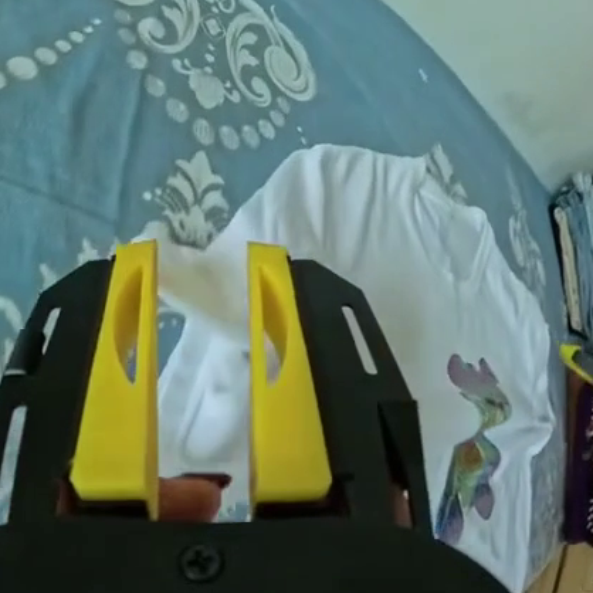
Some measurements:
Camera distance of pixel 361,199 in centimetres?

35.4 cm.

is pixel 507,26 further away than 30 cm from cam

Yep.

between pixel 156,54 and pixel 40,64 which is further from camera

Pixel 156,54.

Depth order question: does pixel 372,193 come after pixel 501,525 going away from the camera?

Nope.

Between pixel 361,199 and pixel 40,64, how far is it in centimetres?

27.7 cm.

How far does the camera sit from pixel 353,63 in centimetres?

42.1 cm.

